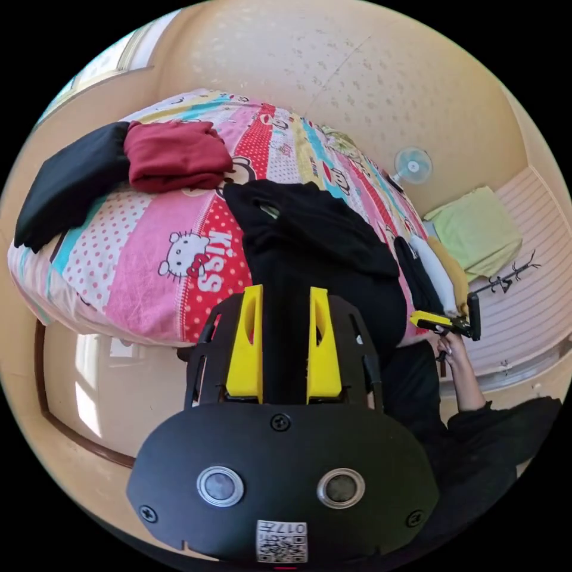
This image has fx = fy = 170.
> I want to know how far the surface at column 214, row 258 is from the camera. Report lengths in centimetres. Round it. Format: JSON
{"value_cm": 25}
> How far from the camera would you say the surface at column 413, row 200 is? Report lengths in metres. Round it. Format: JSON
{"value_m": 1.66}
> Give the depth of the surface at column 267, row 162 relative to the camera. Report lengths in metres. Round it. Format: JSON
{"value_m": 0.43}
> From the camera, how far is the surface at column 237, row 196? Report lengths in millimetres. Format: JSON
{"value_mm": 302}
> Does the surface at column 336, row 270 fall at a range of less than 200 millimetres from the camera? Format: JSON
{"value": false}
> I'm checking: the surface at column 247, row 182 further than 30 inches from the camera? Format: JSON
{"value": false}
